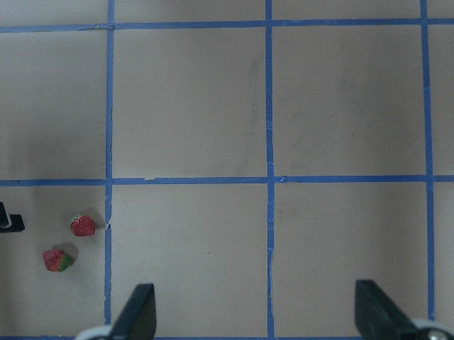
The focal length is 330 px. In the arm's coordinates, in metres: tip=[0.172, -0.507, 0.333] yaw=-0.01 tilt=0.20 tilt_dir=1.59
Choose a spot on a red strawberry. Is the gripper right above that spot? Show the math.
Red strawberry: pixel (82, 224)
Spot straight below the gripper: (240, 229)
Gap right in the image: about -0.225 m
Gap up in the image: about 0.014 m
Image right, in the arm's axes = (cos(yaw), sin(yaw)) = (cos(-0.01), sin(-0.01)) = (1.000, -0.010)
Image up, in the arm's axes = (-sin(yaw), cos(yaw)) = (0.010, 1.000)
Move = gap right * image right + gap up * image up = -0.225 * (1.000, -0.010) + 0.014 * (0.010, 1.000) = (-0.225, 0.016) m
Goal = tip + move = (0.172, -0.507) + (-0.225, 0.016) = (-0.053, -0.491) m
Length of the move = sqrt((-0.225)^2 + 0.016^2) = 0.226 m
Lined up (within 0.02 m)? 0.226 >= 0.02, so no
